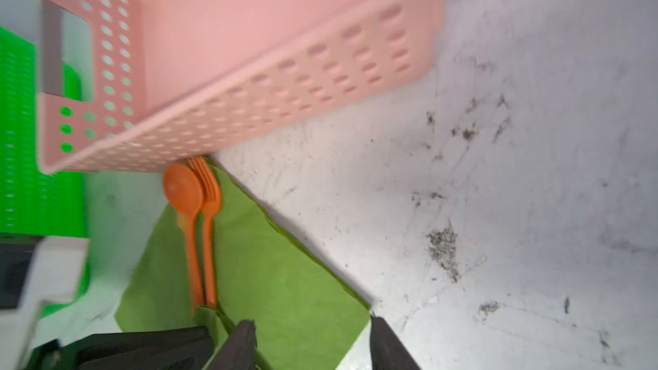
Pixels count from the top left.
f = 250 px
- Would the hand remain short of the fork located at (213, 191) following a 20 centimetres forward move along its axis?
= No.
- For alignment with the fork located at (213, 191), would you move the gripper left or right?
= left
- Test item: indicate whether the spoon located at (180, 182) is located left or right of the gripper.
= left
- what's the forward distance to the spoon located at (180, 182) from the fingertips along the approach axis
Report lengths in centimeters. Round it. Just the number.
= 14
